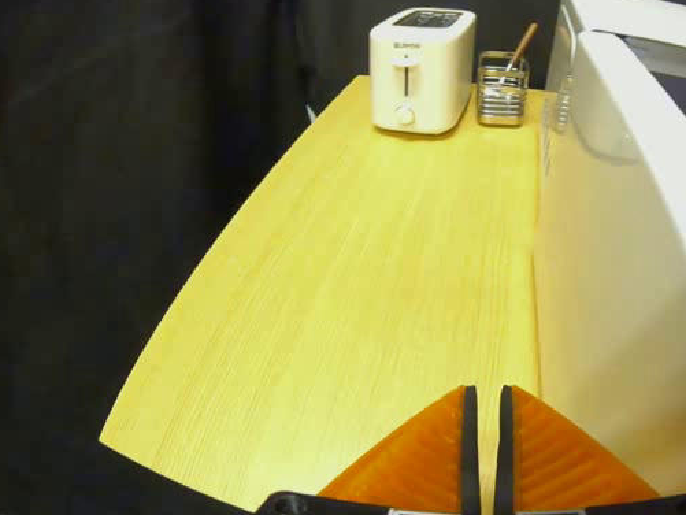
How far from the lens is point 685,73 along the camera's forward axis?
21.3 cm

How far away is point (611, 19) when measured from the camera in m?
0.245

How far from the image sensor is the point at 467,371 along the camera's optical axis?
1.026 ft

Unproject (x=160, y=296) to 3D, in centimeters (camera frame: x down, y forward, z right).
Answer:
(6.6, 58.0, -26.1)

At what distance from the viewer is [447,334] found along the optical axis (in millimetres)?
340

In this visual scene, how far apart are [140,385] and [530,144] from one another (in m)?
0.567

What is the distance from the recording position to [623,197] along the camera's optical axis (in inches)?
5.62

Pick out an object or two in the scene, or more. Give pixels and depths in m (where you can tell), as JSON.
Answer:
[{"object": "wire holder", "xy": [501, 96]}, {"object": "white toaster", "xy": [422, 70], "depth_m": 0.509}]

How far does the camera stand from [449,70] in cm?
50.9

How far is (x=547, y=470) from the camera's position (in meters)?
0.087

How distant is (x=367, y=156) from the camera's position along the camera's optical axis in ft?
1.802

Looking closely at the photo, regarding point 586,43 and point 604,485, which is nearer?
point 604,485

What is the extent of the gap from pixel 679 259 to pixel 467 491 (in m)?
0.089

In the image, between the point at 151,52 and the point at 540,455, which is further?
the point at 151,52

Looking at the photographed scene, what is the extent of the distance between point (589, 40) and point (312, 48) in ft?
2.315

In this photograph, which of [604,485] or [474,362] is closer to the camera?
[604,485]

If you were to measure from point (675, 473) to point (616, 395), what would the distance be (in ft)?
0.189

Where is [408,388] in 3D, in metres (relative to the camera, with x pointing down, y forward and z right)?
(0.109, 0.308, 0.042)
